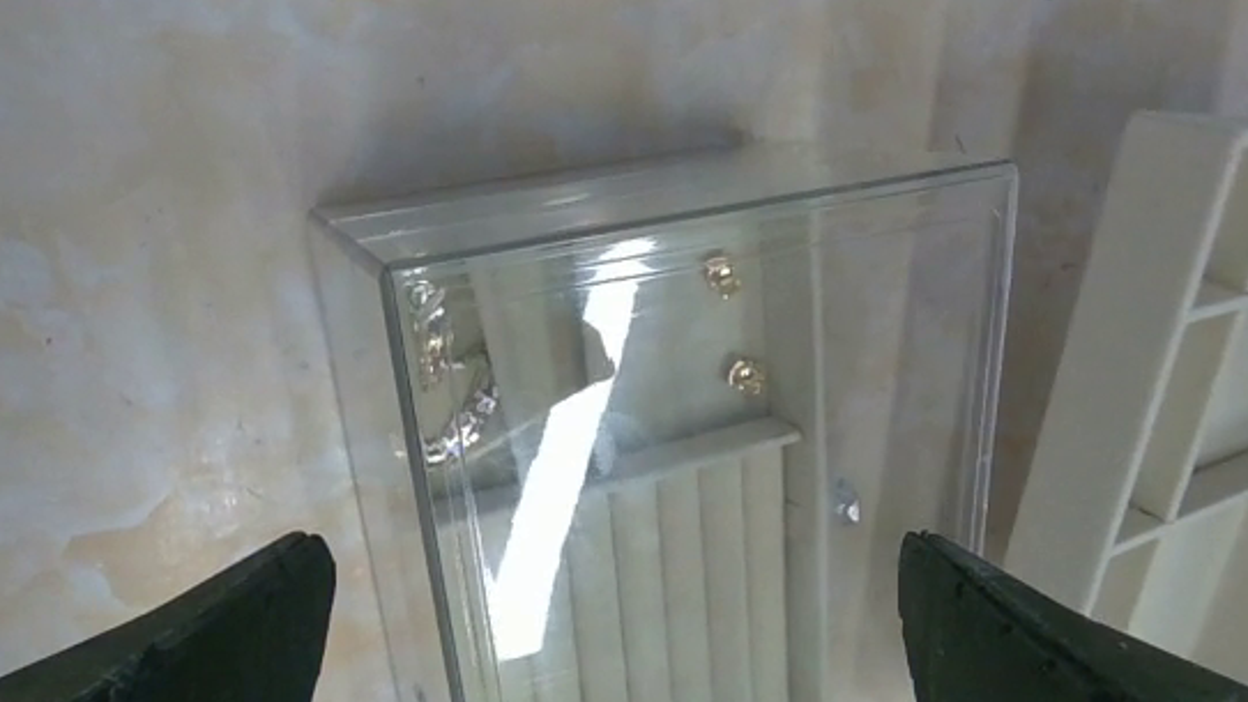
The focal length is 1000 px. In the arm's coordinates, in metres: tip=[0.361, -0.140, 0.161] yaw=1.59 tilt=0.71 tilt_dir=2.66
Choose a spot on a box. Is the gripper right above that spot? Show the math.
Box: at (664, 351)
Going straight down, the gripper lands at: (414, 376)
Gap right in the picture ≈ 0.078 m
Gap up in the picture ≈ 0.002 m
Picture right, in the arm's axes = (cos(yaw), sin(yaw)) = (cos(1.59), sin(1.59)) = (-0.019, 1.000)
Picture up, in the arm's axes = (-sin(yaw), cos(yaw)) = (-1.000, -0.019)
Move = gap right × picture right + gap up × picture up = 0.078 × (-0.019, 1.000) + 0.002 × (-1.000, -0.019) = (-0.003, 0.078) m
New position = tip + move = (0.361, -0.140) + (-0.003, 0.078) = (0.358, -0.062) m
Distance to move = √((-0.003)² + 0.078²) = 0.078 m
Lined up (within 0.02 m)? 0.078 ≥ 0.02, so no
